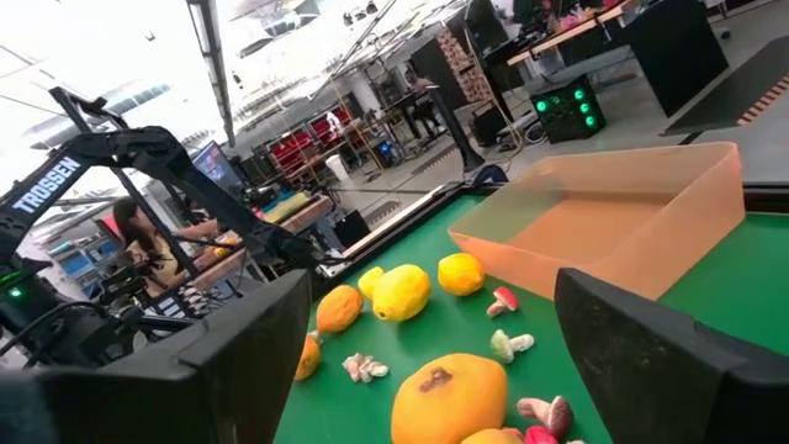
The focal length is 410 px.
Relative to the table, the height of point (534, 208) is 0.016 m.
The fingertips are 0.199 m off the table.
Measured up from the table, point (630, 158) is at 0.059 m.
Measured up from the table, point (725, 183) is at 0.048 m.
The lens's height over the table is 0.248 m.
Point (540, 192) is 0.028 m above the table.
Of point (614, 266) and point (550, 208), point (614, 266) is higher.
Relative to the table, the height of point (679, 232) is 0.041 m.
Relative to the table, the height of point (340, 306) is 0.032 m.
